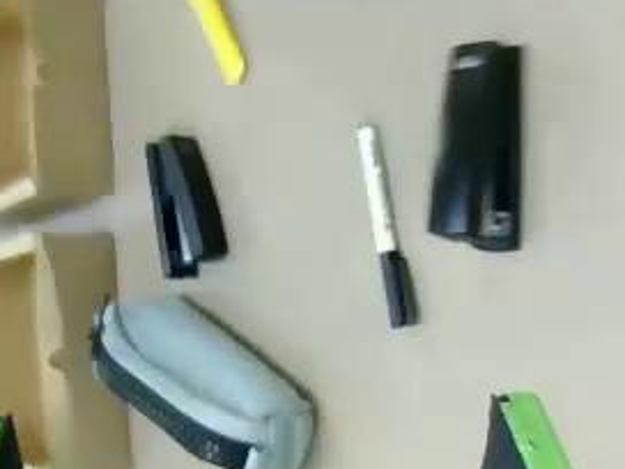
Taking depth into account, the spot at 568,412 and the pencil case seen at 203,385 are 27 centimeters apart.
The pencil case seen at 203,385 is at a depth of 60 centimeters.
The estimated depth of the spot at 198,44 from the camera is 71 centimeters.
Relative to the camera, the spot at 42,398 sits at a depth of 91 centimeters.
